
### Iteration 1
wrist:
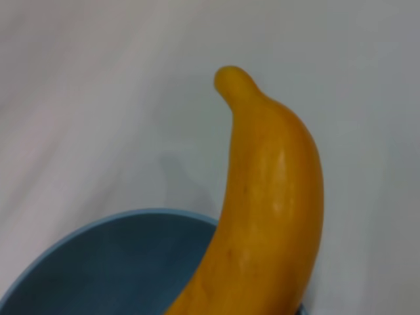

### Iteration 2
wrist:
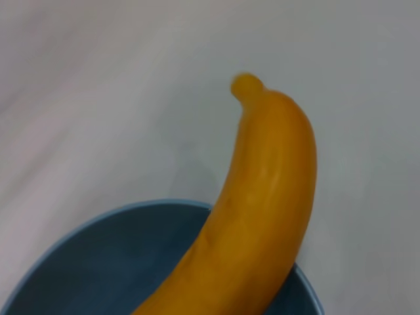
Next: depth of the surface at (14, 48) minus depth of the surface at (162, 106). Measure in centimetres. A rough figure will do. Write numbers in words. seven centimetres
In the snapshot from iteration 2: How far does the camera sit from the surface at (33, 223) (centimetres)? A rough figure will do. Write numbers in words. twenty-nine centimetres

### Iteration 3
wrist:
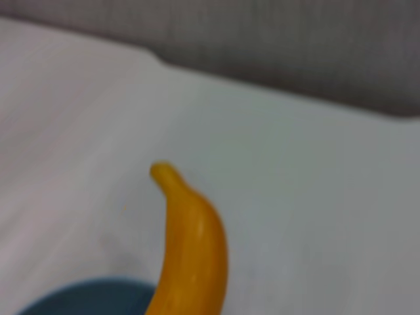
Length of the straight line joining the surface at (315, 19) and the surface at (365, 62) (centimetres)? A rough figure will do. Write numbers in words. eight centimetres
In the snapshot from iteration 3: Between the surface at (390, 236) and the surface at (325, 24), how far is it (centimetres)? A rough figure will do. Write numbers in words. twenty-six centimetres
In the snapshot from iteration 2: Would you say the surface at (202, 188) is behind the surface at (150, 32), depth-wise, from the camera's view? no
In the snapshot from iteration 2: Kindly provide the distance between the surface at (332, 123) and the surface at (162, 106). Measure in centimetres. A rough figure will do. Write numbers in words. fourteen centimetres
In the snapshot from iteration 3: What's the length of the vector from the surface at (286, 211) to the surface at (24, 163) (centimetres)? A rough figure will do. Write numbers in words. twenty-eight centimetres
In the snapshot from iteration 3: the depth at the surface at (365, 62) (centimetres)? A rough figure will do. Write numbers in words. forty-nine centimetres
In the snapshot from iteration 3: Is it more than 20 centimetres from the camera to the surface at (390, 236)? yes
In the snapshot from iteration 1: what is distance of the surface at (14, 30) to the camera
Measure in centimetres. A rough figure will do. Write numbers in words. forty-two centimetres
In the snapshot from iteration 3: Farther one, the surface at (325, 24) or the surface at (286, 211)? the surface at (325, 24)
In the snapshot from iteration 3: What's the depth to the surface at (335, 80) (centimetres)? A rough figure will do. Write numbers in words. fifty-two centimetres
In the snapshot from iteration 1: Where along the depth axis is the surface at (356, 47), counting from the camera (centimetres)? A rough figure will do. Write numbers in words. thirty-three centimetres
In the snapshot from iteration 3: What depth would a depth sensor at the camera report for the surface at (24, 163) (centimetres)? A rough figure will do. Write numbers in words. forty-four centimetres
